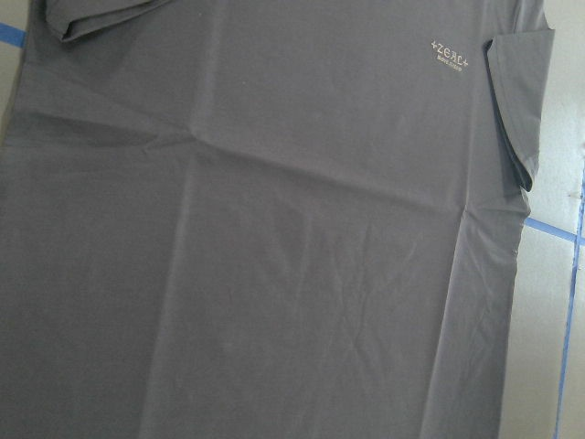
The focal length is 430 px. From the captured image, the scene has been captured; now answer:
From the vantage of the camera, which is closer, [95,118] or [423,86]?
[95,118]

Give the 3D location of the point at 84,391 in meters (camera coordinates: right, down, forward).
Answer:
(-0.128, 0.104, 0.260)

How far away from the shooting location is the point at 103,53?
0.868ft

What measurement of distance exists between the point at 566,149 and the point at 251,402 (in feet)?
1.636

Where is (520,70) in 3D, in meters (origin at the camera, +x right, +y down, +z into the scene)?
(0.263, -0.175, 0.491)

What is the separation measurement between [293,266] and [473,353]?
9.64 inches

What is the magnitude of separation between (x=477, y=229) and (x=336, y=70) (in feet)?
0.745

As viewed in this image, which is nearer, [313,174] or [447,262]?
[313,174]

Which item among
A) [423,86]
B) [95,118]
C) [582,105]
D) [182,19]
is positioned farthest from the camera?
[582,105]

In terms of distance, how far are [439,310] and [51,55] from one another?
0.381 m

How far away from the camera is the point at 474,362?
451 millimetres

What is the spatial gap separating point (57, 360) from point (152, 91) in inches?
6.97

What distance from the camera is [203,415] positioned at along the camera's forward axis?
29.8 cm

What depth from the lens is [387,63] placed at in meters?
0.385

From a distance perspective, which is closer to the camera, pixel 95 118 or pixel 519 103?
pixel 95 118

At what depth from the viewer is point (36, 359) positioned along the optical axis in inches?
9.73

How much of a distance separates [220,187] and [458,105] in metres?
0.274

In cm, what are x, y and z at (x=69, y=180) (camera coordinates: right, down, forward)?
(-13.4, -2.5, 25.6)

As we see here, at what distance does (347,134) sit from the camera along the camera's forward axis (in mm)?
361

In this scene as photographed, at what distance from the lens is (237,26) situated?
0.310 metres

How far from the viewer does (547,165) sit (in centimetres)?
52.2

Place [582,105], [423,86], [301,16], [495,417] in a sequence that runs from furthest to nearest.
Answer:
1. [582,105]
2. [495,417]
3. [423,86]
4. [301,16]

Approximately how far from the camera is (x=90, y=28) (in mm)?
256
